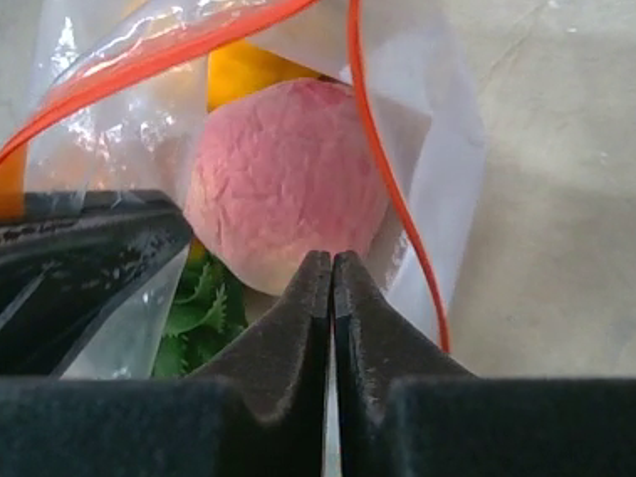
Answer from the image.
### Report the depth difference of the surface at (334, 183) with respect to the surface at (83, 414). Measure in mm. Return JSON.
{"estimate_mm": 179}

### Report the depth difference of the surface at (519, 338) with respect to the surface at (351, 272). Measure in mm. Return JSON.
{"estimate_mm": 86}

### Report the depth difference of the surface at (479, 343) with respect to the surface at (123, 414). Measure in mm. Return JSON.
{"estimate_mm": 191}

